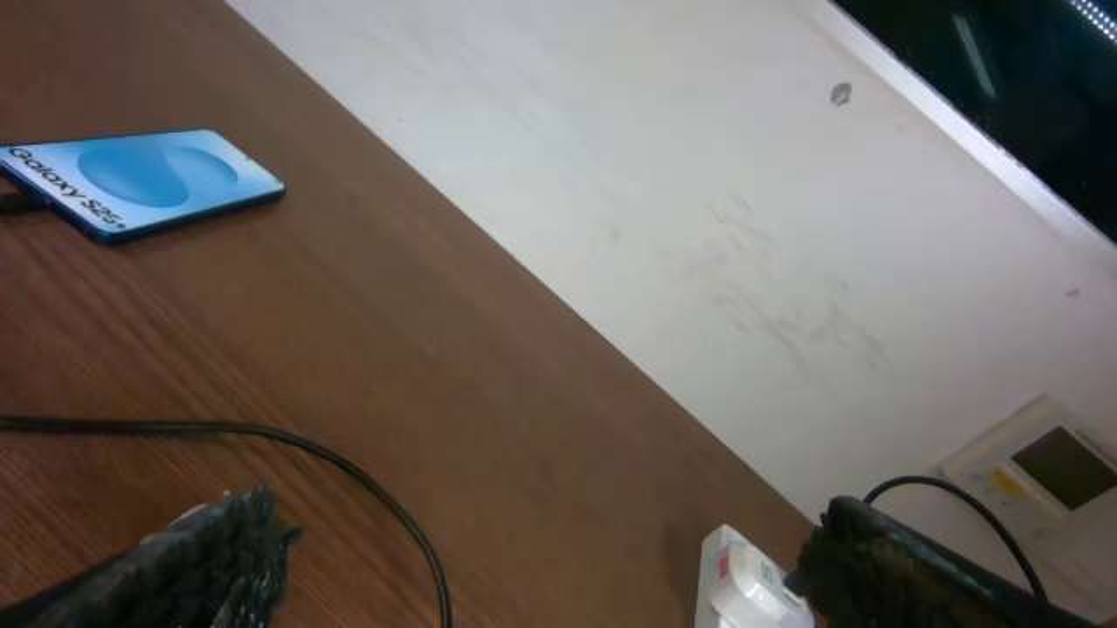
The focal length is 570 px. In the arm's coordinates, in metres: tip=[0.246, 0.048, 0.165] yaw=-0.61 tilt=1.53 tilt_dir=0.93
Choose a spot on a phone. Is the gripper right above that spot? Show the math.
Phone: pixel (130, 185)
Where the gripper would land: below the image
Error right in the image ~ -0.196 m
Error up in the image ~ 0.258 m
Image right, in the arm's axes = (cos(yaw), sin(yaw)) = (cos(-0.61), sin(-0.61)) = (0.820, -0.573)
Image up, in the arm's axes = (-sin(yaw), cos(yaw)) = (0.573, 0.820)
Move = error right * image right + error up * image up = -0.196 * (0.820, -0.573) + 0.258 * (0.573, 0.820) = (-0.013, 0.324) m
Target = tip + move = (0.246, 0.048) + (-0.013, 0.324) = (0.233, 0.372) m
Distance to move = sqrt((-0.013)**2 + 0.324**2) = 0.324 m
Lined up (within 0.02 m)? 0.324 >= 0.02, so no
